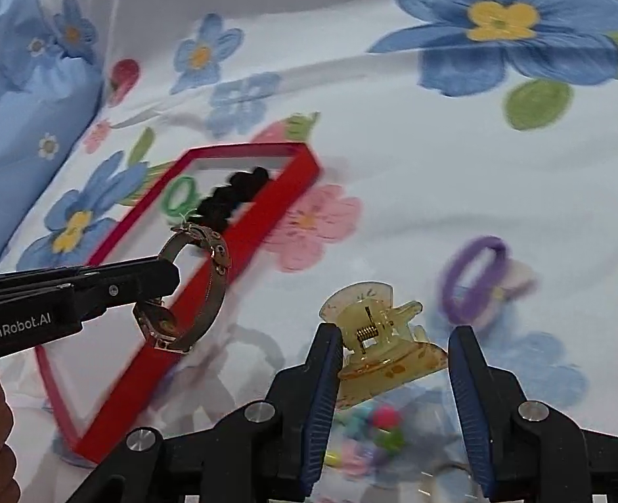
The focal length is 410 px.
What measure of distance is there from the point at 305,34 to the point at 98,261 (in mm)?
366

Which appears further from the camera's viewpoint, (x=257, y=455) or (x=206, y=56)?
(x=206, y=56)

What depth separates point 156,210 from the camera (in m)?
0.434

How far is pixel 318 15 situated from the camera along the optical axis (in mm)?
457

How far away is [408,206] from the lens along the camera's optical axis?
25.1 centimetres

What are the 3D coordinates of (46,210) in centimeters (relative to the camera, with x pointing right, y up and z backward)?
(-46.9, 6.3, -60.2)

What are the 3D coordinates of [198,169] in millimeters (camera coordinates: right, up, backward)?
(-128, 89, -443)

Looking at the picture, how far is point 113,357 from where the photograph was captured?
30.4cm

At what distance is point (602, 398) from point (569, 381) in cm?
1.7

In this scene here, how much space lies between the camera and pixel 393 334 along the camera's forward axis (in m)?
0.128

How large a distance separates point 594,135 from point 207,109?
44.1 cm

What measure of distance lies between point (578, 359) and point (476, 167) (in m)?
0.144

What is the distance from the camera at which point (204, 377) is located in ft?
0.791

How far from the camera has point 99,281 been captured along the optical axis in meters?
0.172

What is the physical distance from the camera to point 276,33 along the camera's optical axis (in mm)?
486

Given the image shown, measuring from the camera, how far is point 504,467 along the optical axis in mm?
60

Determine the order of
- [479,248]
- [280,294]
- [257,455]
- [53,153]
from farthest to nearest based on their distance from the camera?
[53,153] > [280,294] > [479,248] > [257,455]

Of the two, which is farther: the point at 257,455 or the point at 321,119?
the point at 321,119

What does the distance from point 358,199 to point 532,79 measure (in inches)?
7.06

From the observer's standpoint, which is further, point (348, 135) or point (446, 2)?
point (446, 2)

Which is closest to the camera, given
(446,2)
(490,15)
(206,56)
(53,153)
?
(490,15)

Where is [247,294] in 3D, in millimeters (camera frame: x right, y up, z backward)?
(-42, -29, -272)

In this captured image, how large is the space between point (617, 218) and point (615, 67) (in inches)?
7.08
